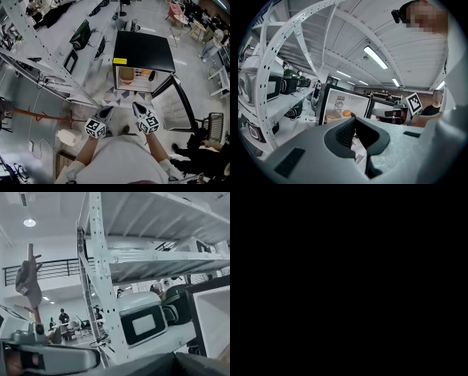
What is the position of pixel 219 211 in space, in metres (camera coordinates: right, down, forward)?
(1.970, -1.596, 1.993)

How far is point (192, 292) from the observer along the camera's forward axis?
28.8 centimetres

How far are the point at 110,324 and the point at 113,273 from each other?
480mm

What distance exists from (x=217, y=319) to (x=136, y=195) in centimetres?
78.5

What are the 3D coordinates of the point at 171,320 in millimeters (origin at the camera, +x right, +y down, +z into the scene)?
(328, 228, 757)

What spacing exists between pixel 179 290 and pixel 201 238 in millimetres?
1185

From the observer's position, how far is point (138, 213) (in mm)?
913

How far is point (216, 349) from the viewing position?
265 millimetres

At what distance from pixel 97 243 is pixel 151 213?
2.017 feet

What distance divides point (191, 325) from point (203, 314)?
446mm

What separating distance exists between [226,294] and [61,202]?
113.89 inches

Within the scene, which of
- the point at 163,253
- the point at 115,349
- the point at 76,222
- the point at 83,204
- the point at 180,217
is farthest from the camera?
the point at 76,222

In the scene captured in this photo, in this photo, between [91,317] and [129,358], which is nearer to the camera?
[129,358]

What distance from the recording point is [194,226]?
111.8 cm

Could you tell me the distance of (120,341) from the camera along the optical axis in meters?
0.480

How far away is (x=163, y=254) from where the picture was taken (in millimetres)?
613

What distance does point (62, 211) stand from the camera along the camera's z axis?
2.677 meters

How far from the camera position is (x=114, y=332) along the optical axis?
48.2cm

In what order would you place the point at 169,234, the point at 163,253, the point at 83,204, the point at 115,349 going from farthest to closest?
the point at 169,234, the point at 83,204, the point at 163,253, the point at 115,349

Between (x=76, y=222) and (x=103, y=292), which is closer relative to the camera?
(x=103, y=292)

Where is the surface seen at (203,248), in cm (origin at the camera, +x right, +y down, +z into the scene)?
(76.1, -33.8, 99.4)

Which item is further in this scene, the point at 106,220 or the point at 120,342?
the point at 106,220

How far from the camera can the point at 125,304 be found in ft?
2.184
